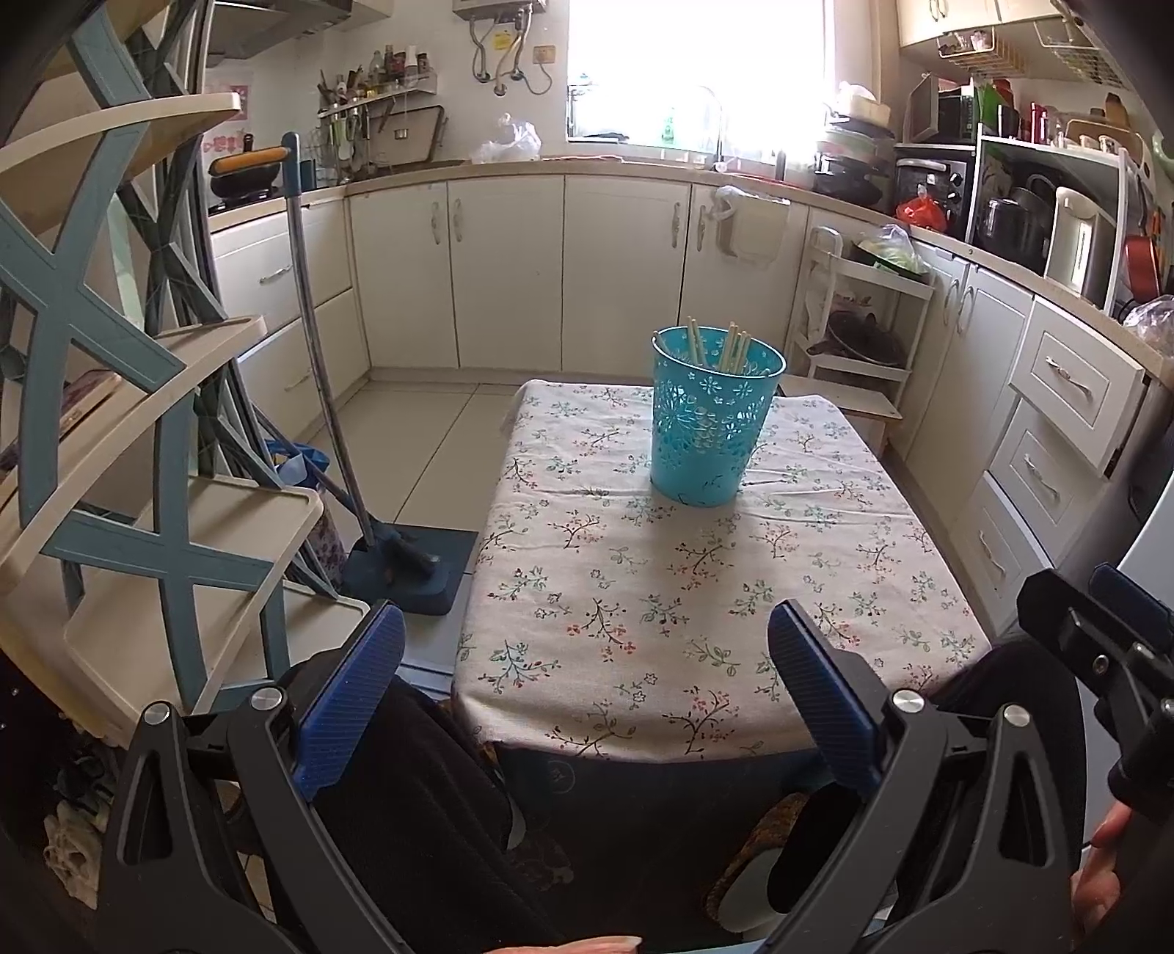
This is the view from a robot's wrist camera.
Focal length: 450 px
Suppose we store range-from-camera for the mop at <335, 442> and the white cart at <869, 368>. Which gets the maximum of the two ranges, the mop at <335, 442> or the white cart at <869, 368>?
The white cart
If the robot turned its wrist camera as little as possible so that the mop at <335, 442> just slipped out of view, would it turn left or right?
Right
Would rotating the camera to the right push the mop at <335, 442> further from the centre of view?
Yes
